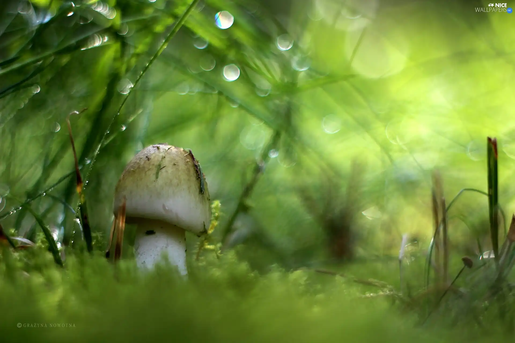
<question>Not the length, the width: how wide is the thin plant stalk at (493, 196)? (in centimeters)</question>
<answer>About 0.3 centimeters</answer>
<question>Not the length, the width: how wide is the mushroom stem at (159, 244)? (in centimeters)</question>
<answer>About 2.1 centimeters</answer>
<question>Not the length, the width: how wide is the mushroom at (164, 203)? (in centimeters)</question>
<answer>About 3.9 centimeters</answer>
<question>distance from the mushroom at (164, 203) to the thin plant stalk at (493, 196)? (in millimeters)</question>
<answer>About 124 millimeters</answer>
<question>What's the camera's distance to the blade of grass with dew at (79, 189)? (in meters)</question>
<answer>About 0.174 meters</answer>
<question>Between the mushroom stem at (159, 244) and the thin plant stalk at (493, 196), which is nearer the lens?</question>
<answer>The thin plant stalk</answer>
